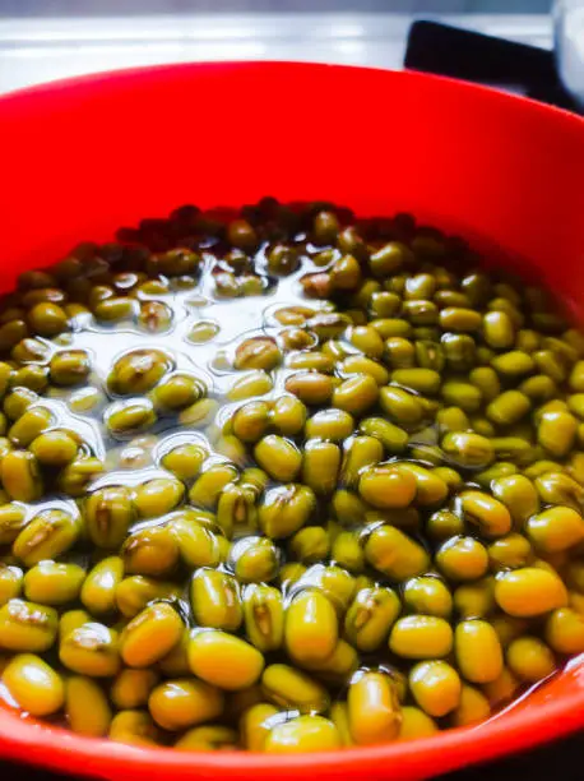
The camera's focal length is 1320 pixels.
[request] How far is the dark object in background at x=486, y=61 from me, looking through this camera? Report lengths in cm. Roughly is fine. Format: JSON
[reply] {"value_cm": 38}
